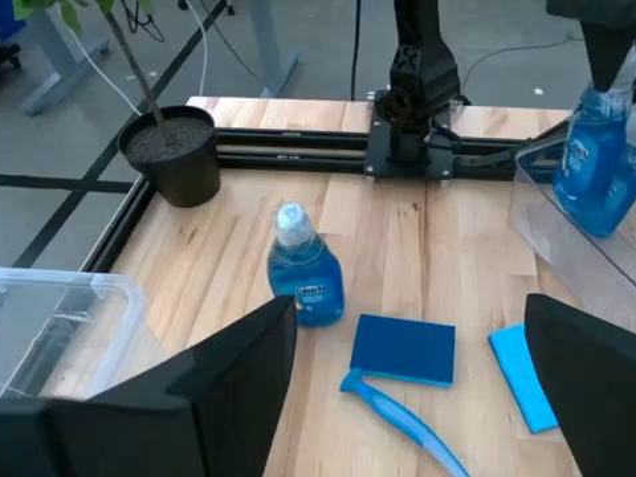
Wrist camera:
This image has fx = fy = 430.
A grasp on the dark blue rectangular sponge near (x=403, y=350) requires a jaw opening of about six centimetres.
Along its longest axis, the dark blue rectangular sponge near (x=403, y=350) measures ten centimetres.
